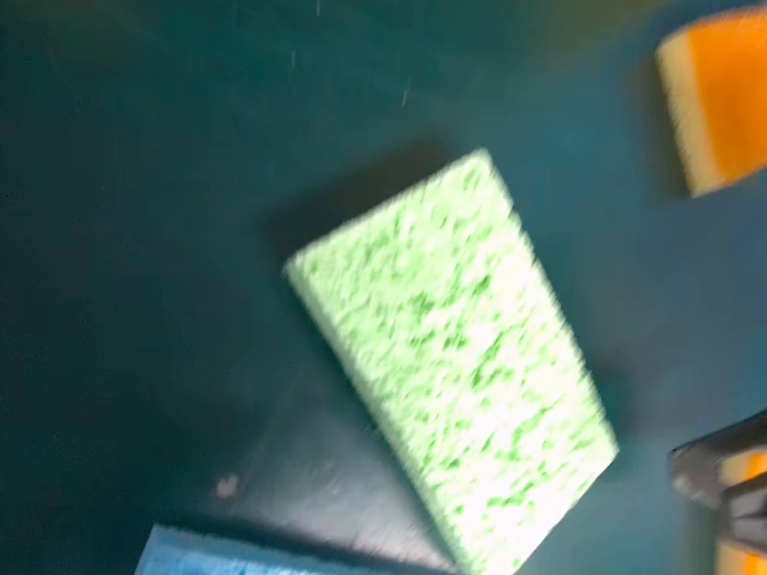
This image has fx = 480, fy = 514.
Suppose the robot picks up the small orange sponge at x=741, y=68, then the green sponge at x=423, y=287. Which way does its hand move between the picks, right or left?
a. right
b. left
b
Suppose the small orange sponge at x=741, y=68 and a cup placed at the exact middle of the image trade positions. Which way does the cup travel, right or left?
a. right
b. left
a
When handing tools across in bottom-to-top image order, which of the green sponge at x=423, y=287 or the small orange sponge at x=741, y=68 passes over last?
a. the green sponge
b. the small orange sponge
b
If detections are sorted by top-left-origin y in descending order, which comes first, the small orange sponge at x=741, y=68 or the green sponge at x=423, y=287?
a. the small orange sponge
b. the green sponge
b
Switching sharp focus from the green sponge at x=423, y=287 to the small orange sponge at x=741, y=68, should the focus distance move farther or nearer?
a. nearer
b. farther
b
